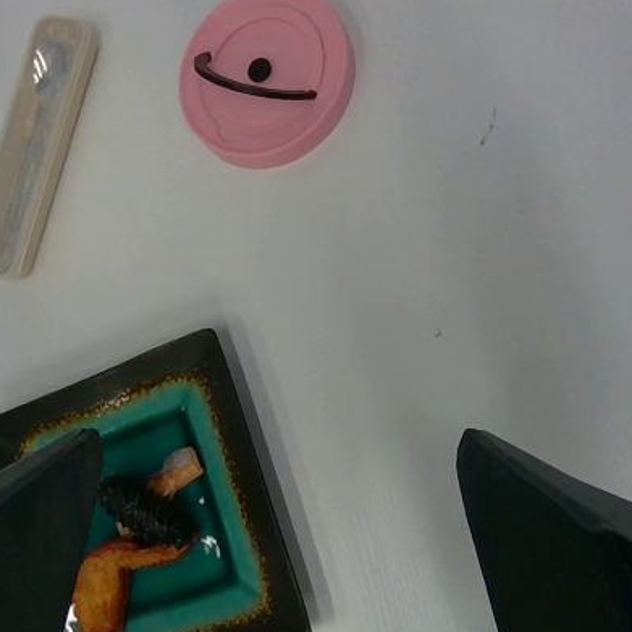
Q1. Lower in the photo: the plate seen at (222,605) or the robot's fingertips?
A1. the plate seen at (222,605)

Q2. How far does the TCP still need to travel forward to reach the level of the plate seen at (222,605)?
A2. 5.9 centimetres

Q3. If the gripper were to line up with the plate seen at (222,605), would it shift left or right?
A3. left

